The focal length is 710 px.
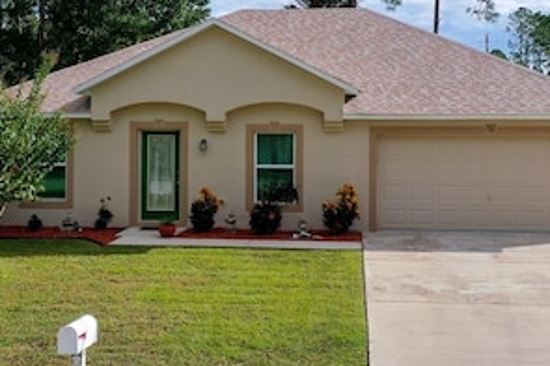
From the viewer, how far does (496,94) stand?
15469mm

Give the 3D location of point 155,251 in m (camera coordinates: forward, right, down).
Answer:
(13.52, -2.22, 1.24)

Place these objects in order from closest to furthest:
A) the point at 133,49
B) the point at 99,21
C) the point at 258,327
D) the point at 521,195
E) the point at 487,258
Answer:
the point at 258,327, the point at 487,258, the point at 521,195, the point at 133,49, the point at 99,21

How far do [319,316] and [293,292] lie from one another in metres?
1.22

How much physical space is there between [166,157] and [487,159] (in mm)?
7049

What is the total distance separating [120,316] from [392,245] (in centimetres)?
623

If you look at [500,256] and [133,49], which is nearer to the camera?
[500,256]

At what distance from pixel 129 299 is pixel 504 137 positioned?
900 centimetres

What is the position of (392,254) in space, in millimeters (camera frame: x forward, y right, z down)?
(13238, 2154, 1288)

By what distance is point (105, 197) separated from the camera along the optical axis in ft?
52.8

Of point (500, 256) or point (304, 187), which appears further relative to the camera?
point (304, 187)

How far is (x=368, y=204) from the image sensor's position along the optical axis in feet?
50.9

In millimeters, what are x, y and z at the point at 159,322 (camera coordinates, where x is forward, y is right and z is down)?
(9403, -1480, 1754)

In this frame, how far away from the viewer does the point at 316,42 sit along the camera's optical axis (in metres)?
18.7

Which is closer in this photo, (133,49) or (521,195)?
(521,195)

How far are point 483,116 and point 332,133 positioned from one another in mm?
3191

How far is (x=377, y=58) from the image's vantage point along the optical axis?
17649mm

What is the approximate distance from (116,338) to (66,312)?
134 cm

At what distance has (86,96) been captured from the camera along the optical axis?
632 inches

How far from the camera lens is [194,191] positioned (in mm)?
15843

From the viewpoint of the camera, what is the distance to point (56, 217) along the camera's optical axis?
1622 cm

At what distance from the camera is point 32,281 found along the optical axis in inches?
450

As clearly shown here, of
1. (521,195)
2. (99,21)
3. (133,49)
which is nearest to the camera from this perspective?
(521,195)
